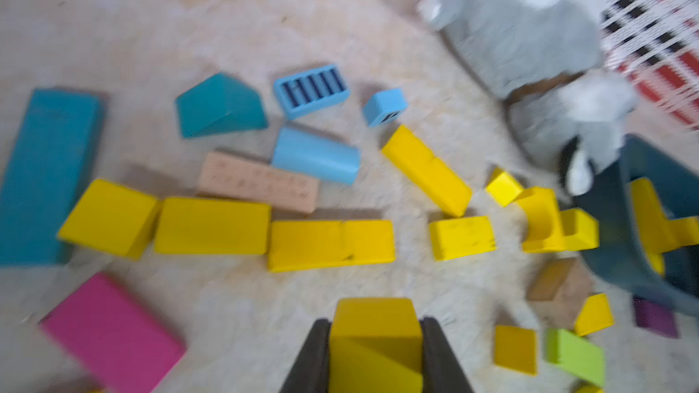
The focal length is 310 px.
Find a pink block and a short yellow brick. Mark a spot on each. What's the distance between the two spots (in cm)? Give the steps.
Pink block: pixel (99, 324), depth ≈ 15.0 cm
Short yellow brick: pixel (111, 219), depth ≈ 15.4 cm
Offset across the image ≈ 4.7 cm
Depth offset = 15.4 − 15.0 = 0.4 cm
Total distance = √(offset across the image² + depth offset²) = √(4.7² + 0.4²) = 4.7 cm
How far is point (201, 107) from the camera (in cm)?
20.4
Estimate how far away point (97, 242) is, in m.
0.149
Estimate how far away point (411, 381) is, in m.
0.075
